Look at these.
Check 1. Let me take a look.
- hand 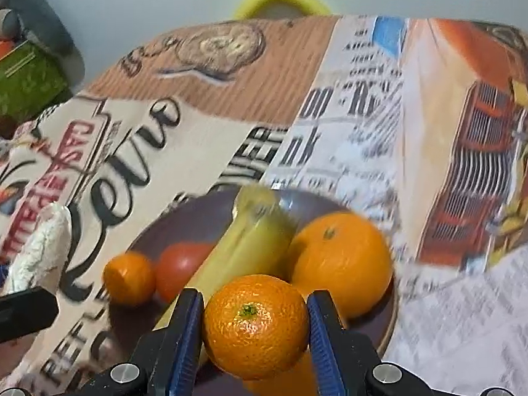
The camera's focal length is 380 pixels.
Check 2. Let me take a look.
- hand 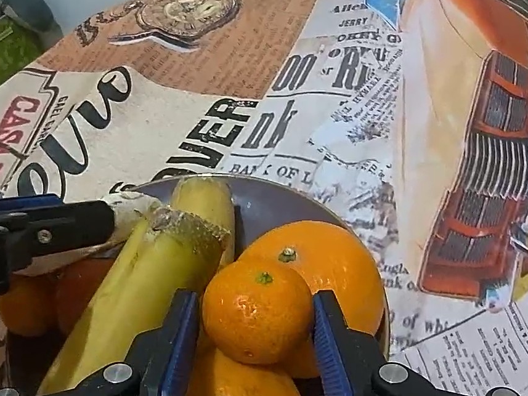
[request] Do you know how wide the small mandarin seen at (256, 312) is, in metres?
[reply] 0.034 m
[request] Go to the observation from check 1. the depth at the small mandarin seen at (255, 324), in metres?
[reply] 0.102 m
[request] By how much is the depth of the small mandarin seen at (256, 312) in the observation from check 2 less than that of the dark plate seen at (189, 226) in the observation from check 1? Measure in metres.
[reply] 0.196 m
